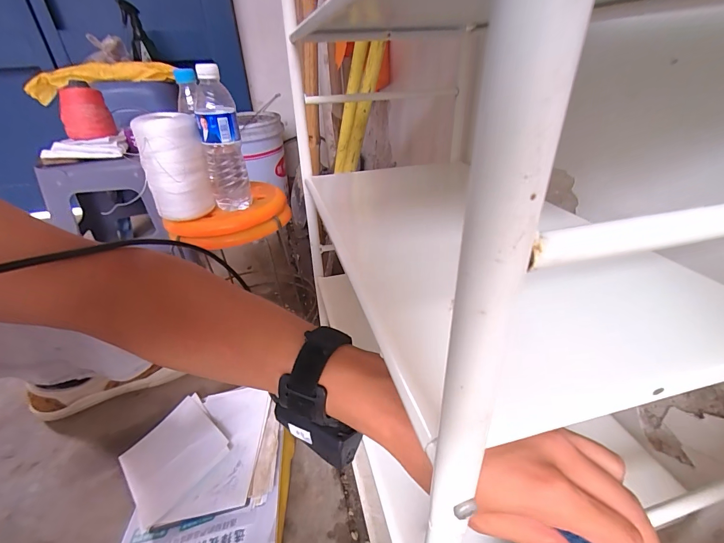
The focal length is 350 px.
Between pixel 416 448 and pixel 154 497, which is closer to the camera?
pixel 416 448

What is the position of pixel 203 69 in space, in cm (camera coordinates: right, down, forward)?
(-24.0, -30.6, 53.6)

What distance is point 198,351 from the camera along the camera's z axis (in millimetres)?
256

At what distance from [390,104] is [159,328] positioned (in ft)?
2.398

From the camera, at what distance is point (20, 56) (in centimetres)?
120.3

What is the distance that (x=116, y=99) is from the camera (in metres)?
1.040

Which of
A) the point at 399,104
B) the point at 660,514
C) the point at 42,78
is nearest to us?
the point at 660,514

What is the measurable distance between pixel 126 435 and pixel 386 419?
1.856ft

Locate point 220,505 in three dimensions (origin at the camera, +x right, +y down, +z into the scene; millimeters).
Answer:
(-170, 281, 425)

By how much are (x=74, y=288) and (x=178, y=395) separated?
0.463m

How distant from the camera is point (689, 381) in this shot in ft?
0.593

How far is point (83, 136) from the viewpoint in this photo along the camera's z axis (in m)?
0.845

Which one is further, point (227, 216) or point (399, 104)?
point (399, 104)

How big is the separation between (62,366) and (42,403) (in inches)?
5.16

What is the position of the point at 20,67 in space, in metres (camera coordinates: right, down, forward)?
(-1.166, -0.698, 1.212)

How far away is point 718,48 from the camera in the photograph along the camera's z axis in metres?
0.236

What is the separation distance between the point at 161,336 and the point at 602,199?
405 mm

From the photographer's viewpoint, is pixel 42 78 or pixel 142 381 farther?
pixel 42 78

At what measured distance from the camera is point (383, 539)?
41.0 cm

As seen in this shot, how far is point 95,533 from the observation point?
1.518 feet

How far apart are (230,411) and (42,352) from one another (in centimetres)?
25.0

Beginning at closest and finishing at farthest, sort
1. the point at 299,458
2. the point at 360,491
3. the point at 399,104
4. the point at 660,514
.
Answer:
the point at 660,514
the point at 360,491
the point at 299,458
the point at 399,104

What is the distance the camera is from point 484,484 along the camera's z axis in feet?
0.634
